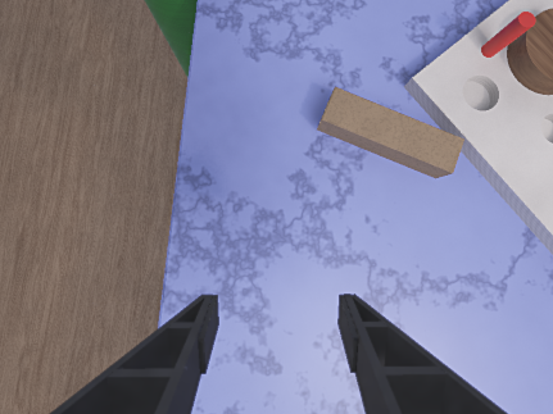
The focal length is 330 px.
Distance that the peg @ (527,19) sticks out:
3.4 centimetres
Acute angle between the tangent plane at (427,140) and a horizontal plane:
0 degrees
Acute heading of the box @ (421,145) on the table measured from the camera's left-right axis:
22 degrees
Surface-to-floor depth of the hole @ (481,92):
0.9 centimetres
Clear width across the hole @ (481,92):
2.5 centimetres
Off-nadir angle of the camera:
4 degrees
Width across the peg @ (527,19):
1.0 centimetres
